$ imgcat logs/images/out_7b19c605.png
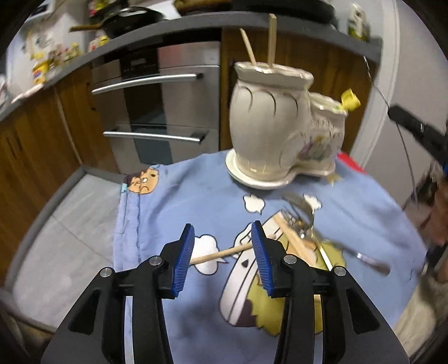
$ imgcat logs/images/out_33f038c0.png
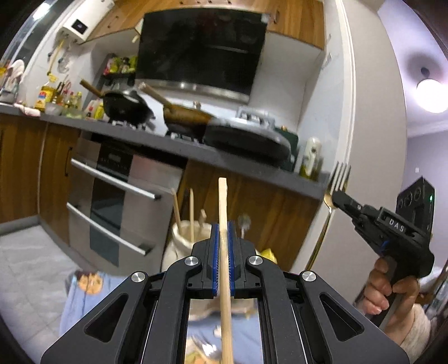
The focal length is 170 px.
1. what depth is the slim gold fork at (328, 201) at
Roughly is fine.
187 millimetres
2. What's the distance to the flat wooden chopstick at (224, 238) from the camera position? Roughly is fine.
114 millimetres
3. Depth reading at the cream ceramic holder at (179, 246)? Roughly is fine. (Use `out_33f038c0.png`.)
200 millimetres
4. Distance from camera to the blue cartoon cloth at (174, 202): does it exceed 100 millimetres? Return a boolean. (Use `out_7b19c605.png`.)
true
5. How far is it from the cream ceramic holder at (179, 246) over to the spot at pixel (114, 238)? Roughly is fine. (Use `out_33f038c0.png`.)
493 millimetres
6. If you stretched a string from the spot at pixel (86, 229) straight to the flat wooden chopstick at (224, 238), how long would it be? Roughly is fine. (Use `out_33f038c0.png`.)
810 millimetres
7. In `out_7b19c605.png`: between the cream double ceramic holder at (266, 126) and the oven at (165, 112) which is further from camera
the oven
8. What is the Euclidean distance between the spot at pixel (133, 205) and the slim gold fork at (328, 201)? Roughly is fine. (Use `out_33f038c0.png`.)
579 millimetres
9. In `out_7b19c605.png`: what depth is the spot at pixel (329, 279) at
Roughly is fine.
64 millimetres
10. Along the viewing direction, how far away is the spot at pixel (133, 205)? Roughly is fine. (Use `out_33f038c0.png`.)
547 millimetres
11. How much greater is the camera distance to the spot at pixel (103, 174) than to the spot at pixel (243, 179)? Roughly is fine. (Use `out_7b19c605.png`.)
705 millimetres
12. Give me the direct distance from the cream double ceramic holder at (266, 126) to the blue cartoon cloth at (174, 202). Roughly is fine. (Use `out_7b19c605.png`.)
133 millimetres
